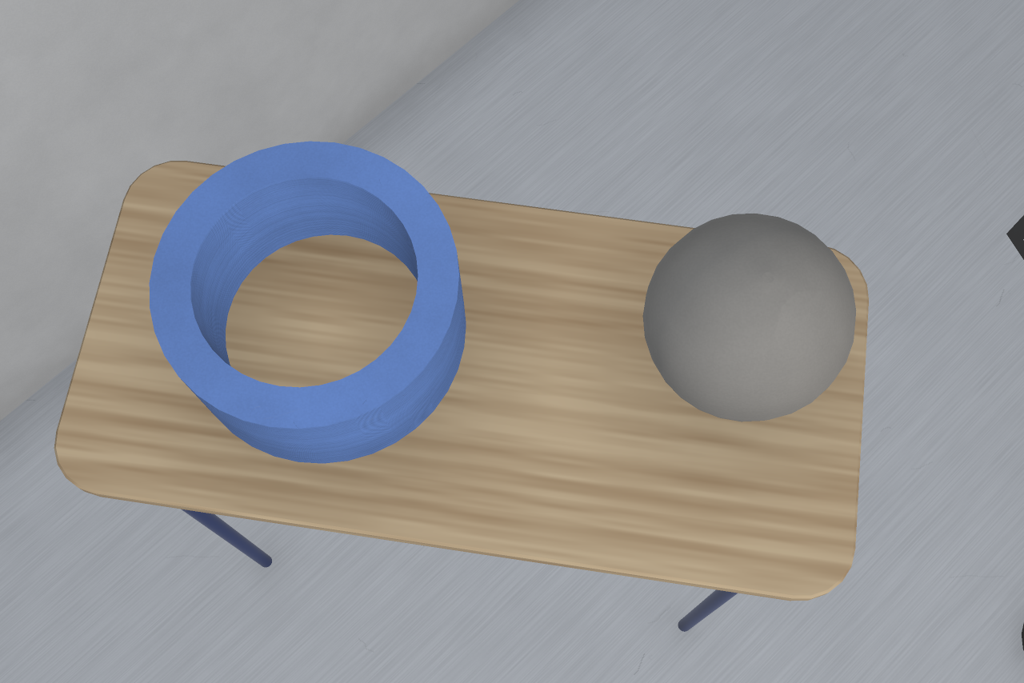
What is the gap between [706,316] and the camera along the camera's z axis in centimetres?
36.7

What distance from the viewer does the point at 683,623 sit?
1.992ft

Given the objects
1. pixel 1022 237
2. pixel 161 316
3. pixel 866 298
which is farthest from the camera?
pixel 1022 237

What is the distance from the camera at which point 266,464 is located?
41.7cm

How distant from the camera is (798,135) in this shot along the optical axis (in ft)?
2.380

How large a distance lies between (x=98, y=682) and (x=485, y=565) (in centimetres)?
21.5

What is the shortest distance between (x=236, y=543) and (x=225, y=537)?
0.018 metres

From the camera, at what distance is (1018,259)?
0.696m

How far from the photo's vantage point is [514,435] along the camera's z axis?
0.420m

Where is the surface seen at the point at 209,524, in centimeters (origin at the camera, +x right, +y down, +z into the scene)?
(-13.5, 8.2, 52.1)

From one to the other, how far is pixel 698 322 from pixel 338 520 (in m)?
0.145

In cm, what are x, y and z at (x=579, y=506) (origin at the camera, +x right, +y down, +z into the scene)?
(2.4, 5.8, 41.1)

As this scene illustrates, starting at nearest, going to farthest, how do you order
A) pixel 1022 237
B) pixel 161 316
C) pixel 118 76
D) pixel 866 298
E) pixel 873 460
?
pixel 161 316 → pixel 866 298 → pixel 118 76 → pixel 1022 237 → pixel 873 460

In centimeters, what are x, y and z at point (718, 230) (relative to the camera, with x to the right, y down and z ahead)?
(6.7, -3.6, 37.9)

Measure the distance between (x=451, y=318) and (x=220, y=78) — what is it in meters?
0.271

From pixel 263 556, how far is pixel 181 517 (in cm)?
6.2

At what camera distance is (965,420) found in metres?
0.664

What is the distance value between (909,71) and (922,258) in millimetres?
129

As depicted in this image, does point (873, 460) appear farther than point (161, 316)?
Yes

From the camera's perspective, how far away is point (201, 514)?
504 millimetres

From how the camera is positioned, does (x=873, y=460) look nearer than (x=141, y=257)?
No

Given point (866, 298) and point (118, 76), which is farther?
point (118, 76)

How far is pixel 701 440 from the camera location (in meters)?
0.419
